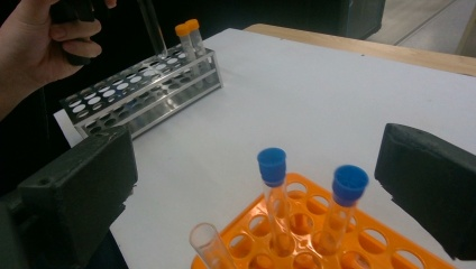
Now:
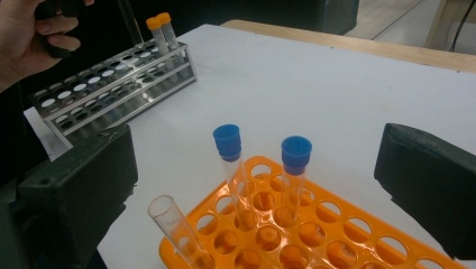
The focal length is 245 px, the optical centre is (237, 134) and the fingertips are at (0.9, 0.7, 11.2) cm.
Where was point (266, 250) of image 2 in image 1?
out of view
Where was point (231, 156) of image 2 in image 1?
[275, 182]
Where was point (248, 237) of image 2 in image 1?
[285, 263]
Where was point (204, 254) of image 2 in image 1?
out of view
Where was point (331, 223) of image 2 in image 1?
[377, 254]
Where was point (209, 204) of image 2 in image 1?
[242, 224]
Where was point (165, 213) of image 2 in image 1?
[209, 244]
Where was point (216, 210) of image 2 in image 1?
[249, 230]
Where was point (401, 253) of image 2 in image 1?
out of view
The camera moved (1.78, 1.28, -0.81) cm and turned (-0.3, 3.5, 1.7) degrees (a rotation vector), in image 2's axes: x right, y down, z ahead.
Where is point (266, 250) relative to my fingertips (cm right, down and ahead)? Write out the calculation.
In image 1: out of view, so can't triangulate
Depth: about 17.4 cm
Right of the camera = (x - centre x) * depth / focal length = (266 - 237) * 17.4 / 245 = 2.1 cm
Down from the camera = (y - centre y) * depth / focal length = (250 - 134) * 17.4 / 245 = 8.2 cm
From the fingertips = (right, down, depth) - fingertips = (2.1, 8.2, 17.4) - (0.9, 0.7, 11.2) = (1.2, 7.5, 6.2) cm
Between the fingers? no
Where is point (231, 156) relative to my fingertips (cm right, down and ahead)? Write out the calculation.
In image 1: (275, 182)
Lens distortion: small
With the camera's turn undone = (275, 182) rotated by (0.3, -3.5, -1.7) degrees = (261, 179)
Shift in x = 261 - 231 = 30 px
Pixels from centre = 261 - 237 = 24 px
Depth = (focal length * move right - pixels from centre * move ahead) / shift = (245 * 1.78 - 24 * (-0.81)) / 30 = (436.1 - (-19.44)) / 30 = 455.54 / 30 = 15.2 cm
Right of the camera = (x - centre x) * depth / focal length = (231 - 237) * 15.2 / 245 = -0.4 cm
Down from the camera = (y - centre y) * depth / focal length = (156 - 134) * 15.2 / 245 = 1.4 cm
From the fingertips = (right, down, depth) - fingertips = (-0.4, 1.4, 15.2) - (0.9, 0.7, 11.2) = (-1.3, 0.7, 4.0) cm
Between the fingers? no
